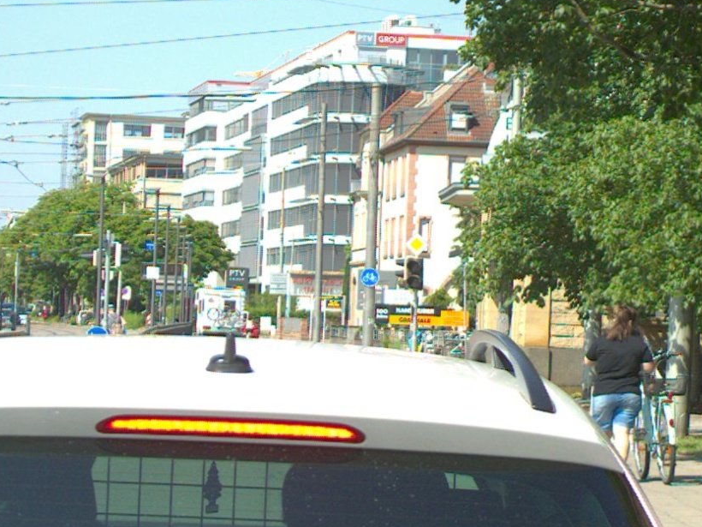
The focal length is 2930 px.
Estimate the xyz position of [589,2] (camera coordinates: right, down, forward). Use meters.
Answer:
(2.41, -2.61, 29.76)

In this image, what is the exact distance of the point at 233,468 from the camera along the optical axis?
155 inches

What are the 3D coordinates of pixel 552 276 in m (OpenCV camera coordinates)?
(4.05, 0.26, 59.06)

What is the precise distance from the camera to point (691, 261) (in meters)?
39.6

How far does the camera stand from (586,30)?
95.6 feet

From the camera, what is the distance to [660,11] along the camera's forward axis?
1156 inches

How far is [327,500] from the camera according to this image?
390 cm

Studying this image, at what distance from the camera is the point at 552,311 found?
193ft

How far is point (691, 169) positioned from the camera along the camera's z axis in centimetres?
3907

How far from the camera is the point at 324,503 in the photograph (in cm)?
392

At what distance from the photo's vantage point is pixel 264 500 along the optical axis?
13.0 ft
